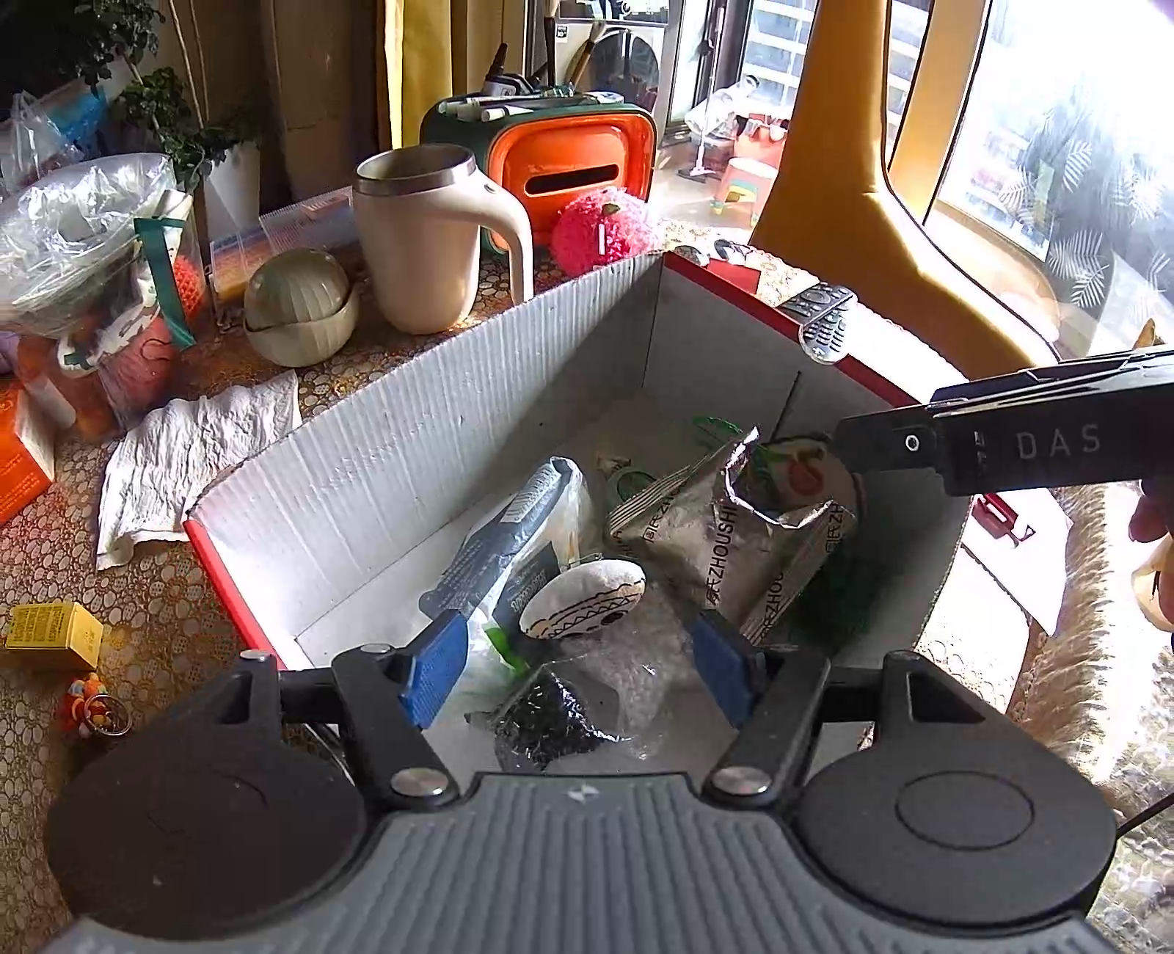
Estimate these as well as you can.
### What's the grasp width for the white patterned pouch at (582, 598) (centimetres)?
2.6 cm.

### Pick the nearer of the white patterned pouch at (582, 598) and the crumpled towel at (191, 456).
The white patterned pouch.

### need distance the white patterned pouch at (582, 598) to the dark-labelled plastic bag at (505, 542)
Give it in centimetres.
3.8 cm.

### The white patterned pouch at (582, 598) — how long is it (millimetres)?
54 mm.

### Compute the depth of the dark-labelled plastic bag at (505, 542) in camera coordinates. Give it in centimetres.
21.8 cm.

